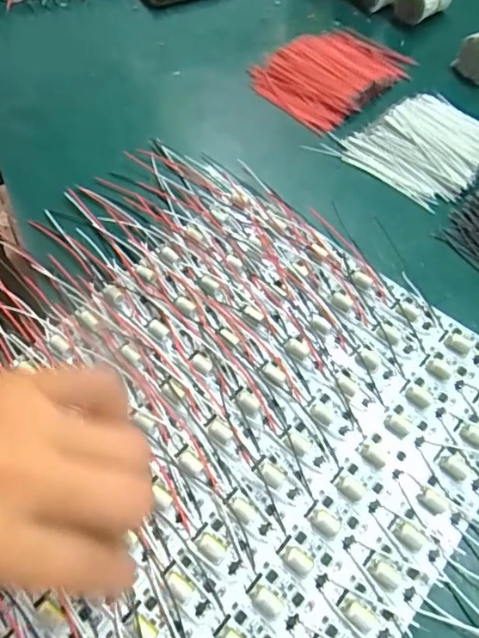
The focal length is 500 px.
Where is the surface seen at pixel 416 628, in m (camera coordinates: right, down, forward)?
(0.081, 0.141, 0.221)

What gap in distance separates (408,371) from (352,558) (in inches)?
4.35

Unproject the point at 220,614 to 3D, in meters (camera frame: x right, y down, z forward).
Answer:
(-0.009, 0.136, 0.224)

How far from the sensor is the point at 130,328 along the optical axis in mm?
299

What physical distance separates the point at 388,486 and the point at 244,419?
83 millimetres

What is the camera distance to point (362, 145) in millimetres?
389

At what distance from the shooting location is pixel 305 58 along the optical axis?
43.1 cm

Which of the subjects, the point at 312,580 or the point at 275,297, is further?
the point at 275,297

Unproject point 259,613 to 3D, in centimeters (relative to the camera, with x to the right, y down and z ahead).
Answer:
(0.9, 13.6, 22.4)

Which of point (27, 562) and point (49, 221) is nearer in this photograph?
point (27, 562)

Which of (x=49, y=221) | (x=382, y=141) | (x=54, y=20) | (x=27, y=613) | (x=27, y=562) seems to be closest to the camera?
(x=27, y=562)

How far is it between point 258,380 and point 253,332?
31mm

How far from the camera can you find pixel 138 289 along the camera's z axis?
0.31 meters

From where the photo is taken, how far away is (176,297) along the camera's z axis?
1.023ft

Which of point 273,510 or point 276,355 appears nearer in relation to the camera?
point 273,510

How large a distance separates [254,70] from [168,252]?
8.02 inches

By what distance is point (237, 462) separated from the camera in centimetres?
26.0

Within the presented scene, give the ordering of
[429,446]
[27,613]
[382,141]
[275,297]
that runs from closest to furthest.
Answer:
1. [27,613]
2. [429,446]
3. [275,297]
4. [382,141]

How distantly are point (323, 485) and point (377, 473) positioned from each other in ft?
0.10

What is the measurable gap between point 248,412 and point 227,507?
5.1 centimetres

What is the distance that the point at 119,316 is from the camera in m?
0.30

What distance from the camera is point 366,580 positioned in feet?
0.76

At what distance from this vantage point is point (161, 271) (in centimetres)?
32.4
